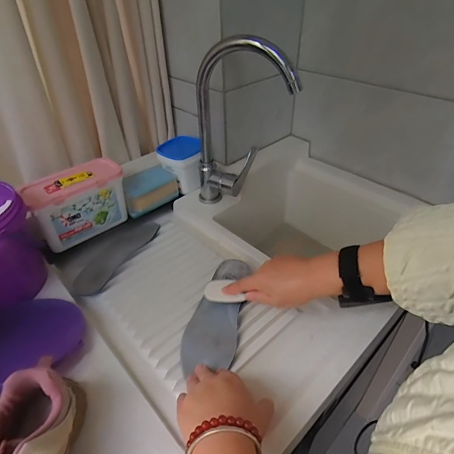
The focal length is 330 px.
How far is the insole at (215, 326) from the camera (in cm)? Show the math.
Endpoints: (229, 259), (208, 368)
Real size ≈ 17.3 cm
Apparent size = √((229 − 208)² + (368 − 259)²) = 111 px
Distance from the camera = focal length × real size / apparent size = 330 × 17.3 / 111 = 51.4 cm
